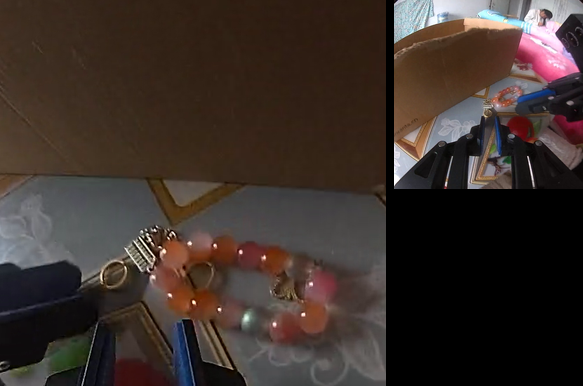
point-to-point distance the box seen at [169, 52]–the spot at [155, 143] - 0.05 meters
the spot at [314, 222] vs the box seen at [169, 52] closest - the box seen at [169, 52]
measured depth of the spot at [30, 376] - 0.16 meters
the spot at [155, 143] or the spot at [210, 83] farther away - the spot at [155, 143]
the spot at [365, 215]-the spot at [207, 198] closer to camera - the spot at [365, 215]
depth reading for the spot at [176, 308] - 0.15 meters
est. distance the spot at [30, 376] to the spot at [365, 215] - 0.15 meters
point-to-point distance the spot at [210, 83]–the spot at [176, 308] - 0.08 meters
